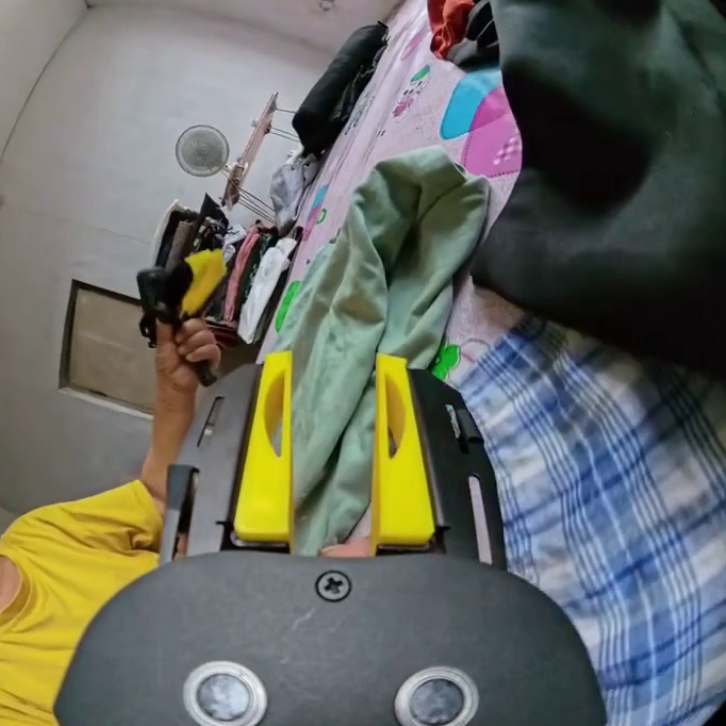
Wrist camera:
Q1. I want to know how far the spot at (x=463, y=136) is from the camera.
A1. 329 mm

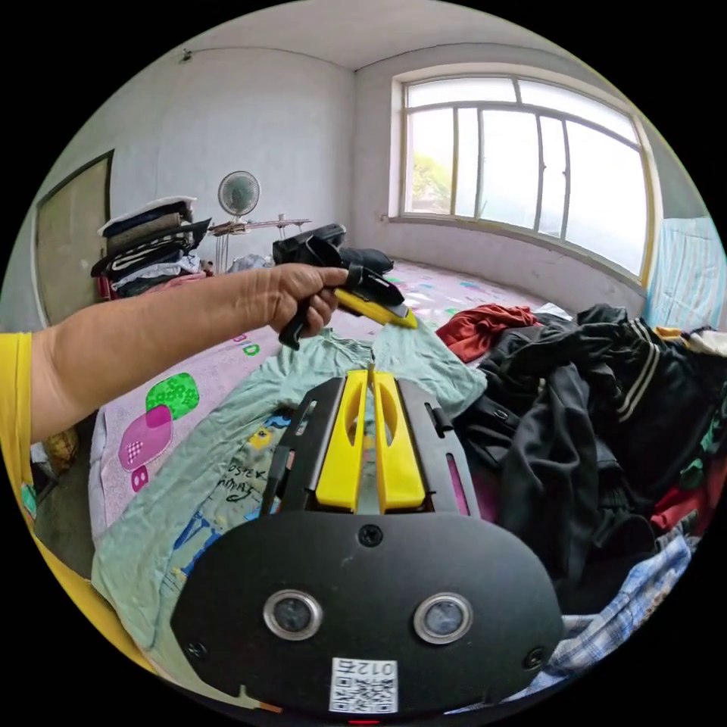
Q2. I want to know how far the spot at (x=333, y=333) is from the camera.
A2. 809 mm

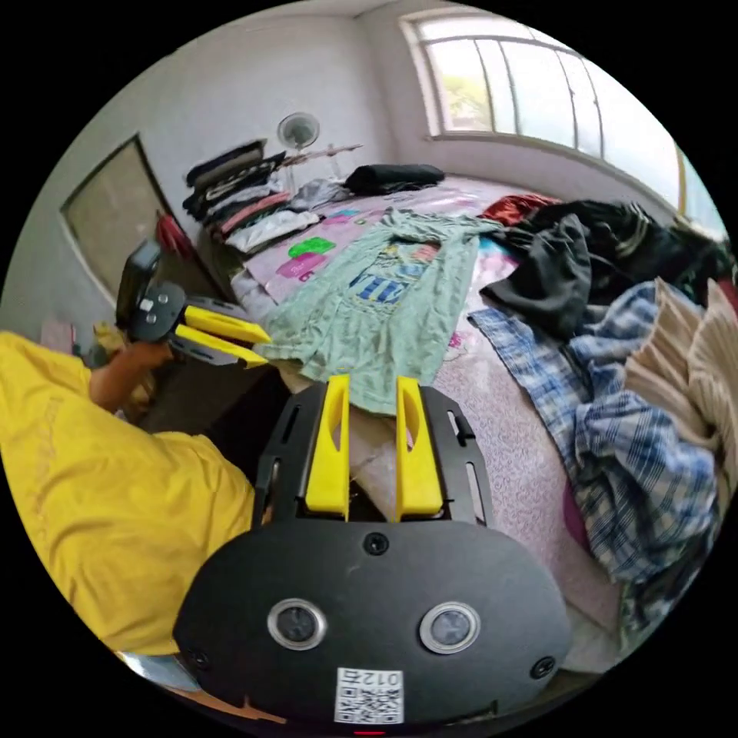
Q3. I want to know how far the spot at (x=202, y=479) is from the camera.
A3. 371 mm

